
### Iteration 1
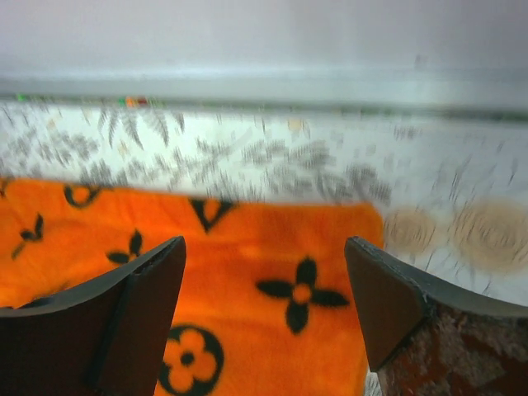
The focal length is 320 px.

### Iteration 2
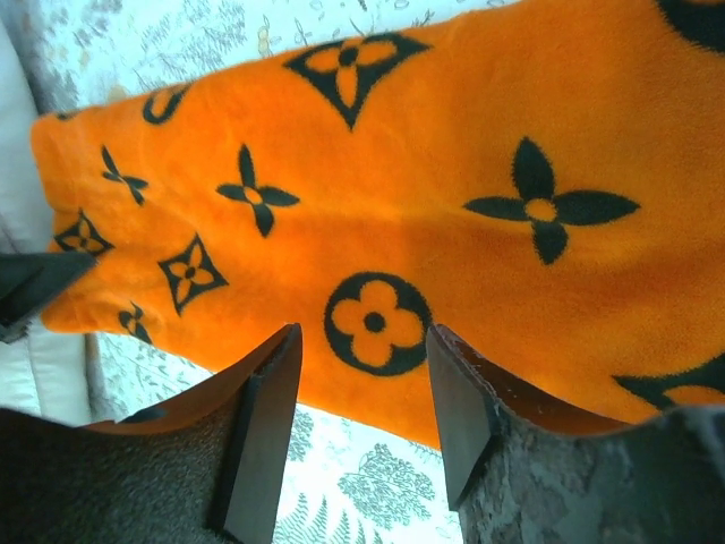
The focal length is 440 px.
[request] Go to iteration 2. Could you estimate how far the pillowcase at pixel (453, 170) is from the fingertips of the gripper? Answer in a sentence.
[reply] That's about 78 mm.
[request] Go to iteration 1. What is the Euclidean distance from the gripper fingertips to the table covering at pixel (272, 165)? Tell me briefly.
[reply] roughly 93 mm
